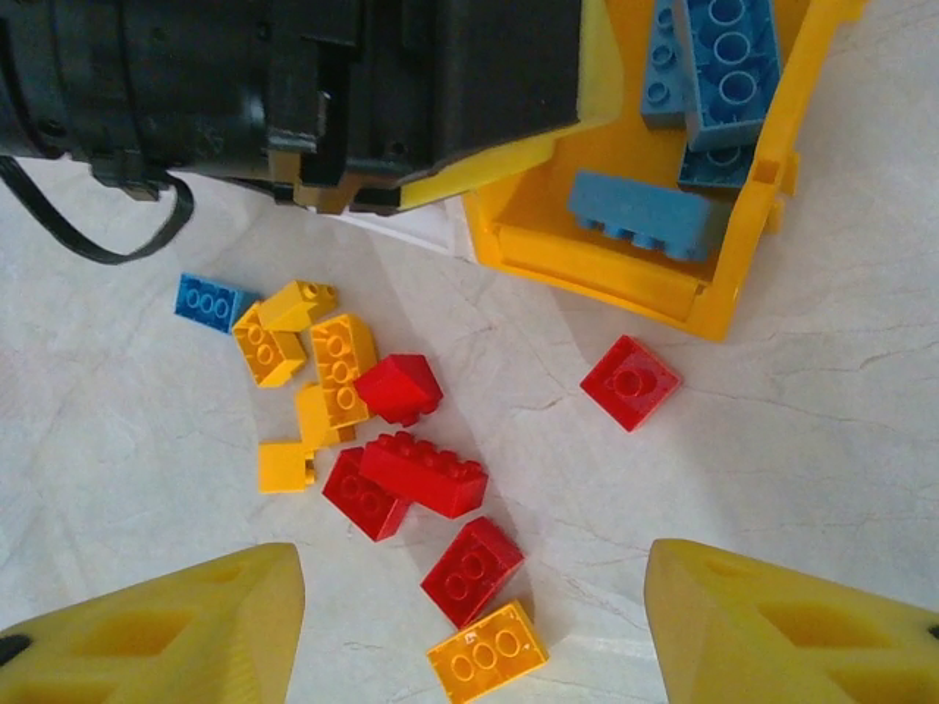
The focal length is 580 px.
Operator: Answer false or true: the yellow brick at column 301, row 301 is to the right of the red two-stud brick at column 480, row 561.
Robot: false
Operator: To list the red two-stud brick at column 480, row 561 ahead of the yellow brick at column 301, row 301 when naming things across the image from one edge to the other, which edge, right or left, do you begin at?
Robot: right
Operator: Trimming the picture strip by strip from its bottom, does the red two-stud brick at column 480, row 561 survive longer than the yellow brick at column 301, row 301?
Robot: no
